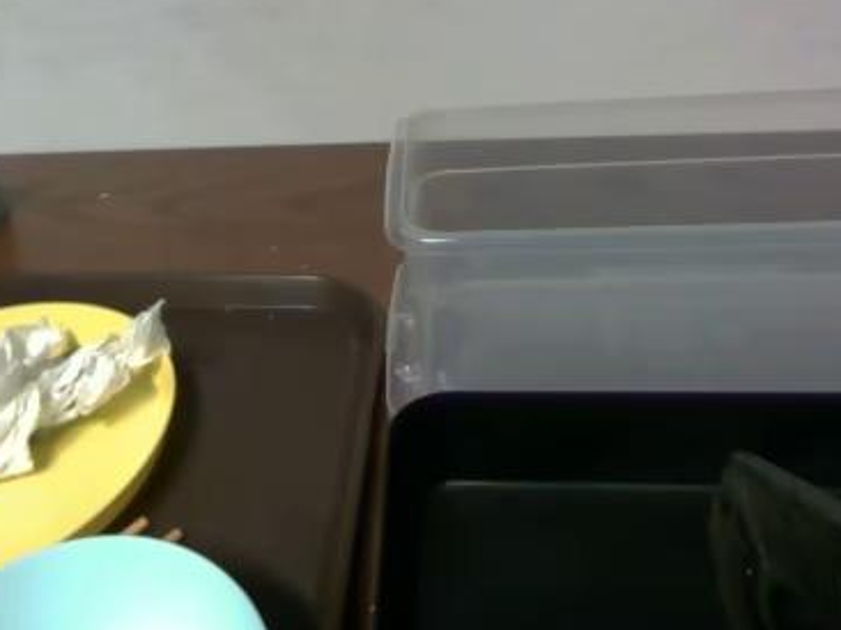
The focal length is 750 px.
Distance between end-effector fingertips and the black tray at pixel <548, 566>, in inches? Roughly 8.3 inches
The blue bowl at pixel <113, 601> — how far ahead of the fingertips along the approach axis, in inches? Roughly 4.0 inches
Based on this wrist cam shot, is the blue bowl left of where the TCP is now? Yep
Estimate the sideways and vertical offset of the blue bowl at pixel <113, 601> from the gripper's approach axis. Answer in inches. 2.8 inches to the left / 5.3 inches down
